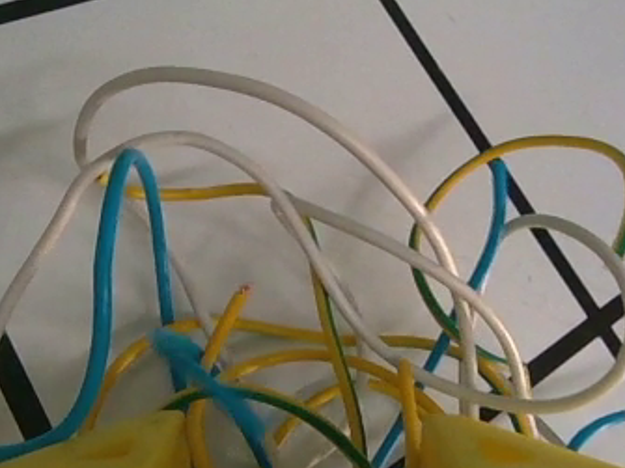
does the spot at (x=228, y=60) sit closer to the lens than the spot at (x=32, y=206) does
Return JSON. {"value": false}
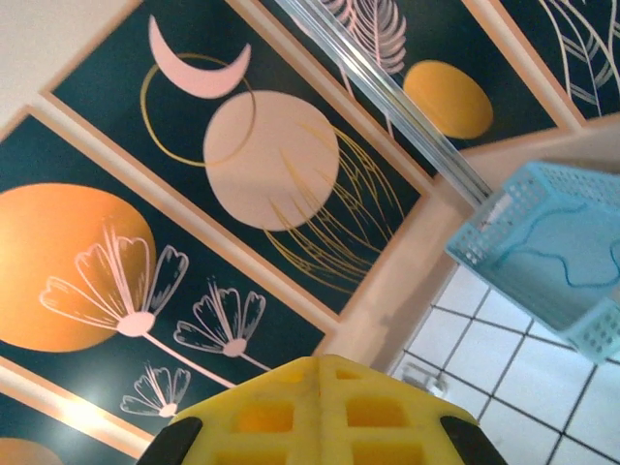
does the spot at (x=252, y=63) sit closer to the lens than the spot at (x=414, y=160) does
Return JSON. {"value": true}
